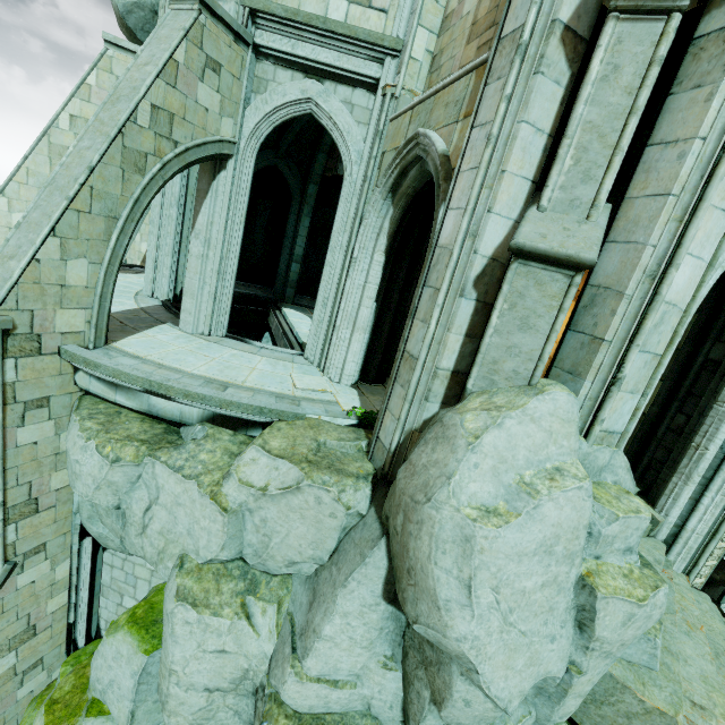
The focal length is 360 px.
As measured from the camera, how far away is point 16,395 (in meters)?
6.06

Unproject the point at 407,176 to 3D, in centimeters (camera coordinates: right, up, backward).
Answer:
(83, 347, -675)

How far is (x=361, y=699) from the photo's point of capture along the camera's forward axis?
181 inches

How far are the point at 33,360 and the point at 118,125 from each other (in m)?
4.18

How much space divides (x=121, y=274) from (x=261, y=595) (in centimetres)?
1305

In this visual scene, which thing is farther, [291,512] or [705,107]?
[291,512]

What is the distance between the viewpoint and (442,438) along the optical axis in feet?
12.5

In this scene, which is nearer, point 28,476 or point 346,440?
point 346,440

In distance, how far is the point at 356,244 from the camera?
312 inches

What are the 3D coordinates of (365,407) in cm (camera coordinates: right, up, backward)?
(6, -93, -752)

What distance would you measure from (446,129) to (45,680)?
14379 millimetres

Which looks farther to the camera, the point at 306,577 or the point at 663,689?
the point at 306,577

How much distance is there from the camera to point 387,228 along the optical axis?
7.49 meters

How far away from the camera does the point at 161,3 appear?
9539 millimetres

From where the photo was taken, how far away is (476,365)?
4180 mm

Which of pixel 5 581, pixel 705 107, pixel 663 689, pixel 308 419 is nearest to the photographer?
pixel 705 107

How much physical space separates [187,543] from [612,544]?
552cm

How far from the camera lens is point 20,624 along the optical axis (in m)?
7.54

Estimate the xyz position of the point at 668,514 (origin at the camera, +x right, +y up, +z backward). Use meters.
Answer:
(5.28, -2.63, -6.25)

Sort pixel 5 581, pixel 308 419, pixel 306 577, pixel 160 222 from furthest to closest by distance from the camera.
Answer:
pixel 160 222
pixel 5 581
pixel 308 419
pixel 306 577

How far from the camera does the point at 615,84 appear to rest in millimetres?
3561

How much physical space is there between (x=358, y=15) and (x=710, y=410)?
9.92 metres

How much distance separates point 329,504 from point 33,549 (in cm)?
682
